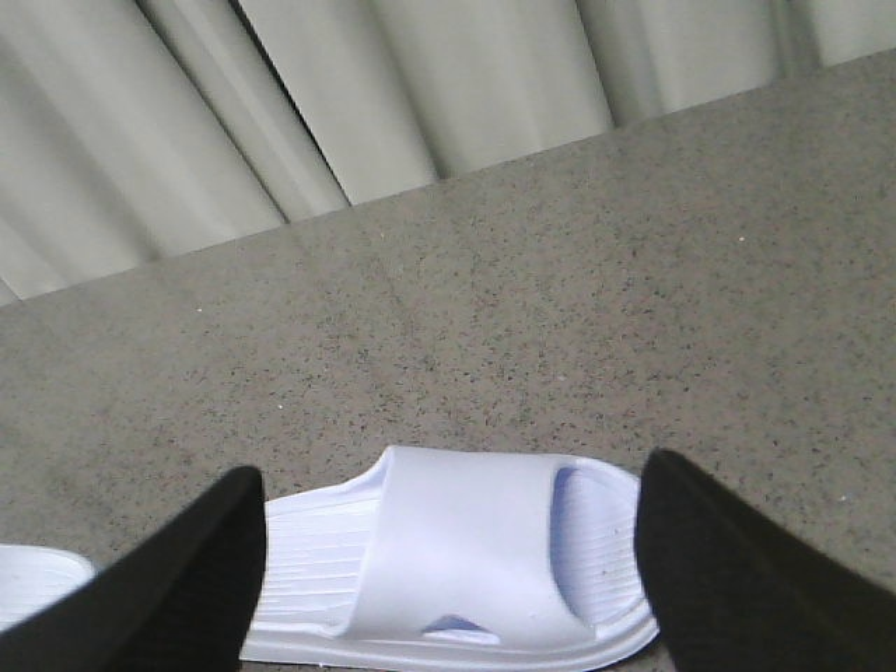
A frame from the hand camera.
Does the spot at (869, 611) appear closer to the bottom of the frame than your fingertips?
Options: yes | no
yes
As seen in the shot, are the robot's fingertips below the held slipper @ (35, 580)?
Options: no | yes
no
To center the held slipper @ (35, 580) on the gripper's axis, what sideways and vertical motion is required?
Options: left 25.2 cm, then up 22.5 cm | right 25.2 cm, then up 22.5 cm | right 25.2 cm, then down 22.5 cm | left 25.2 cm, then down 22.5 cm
left 25.2 cm, then down 22.5 cm
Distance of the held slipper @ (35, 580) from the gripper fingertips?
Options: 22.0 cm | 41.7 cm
41.7 cm
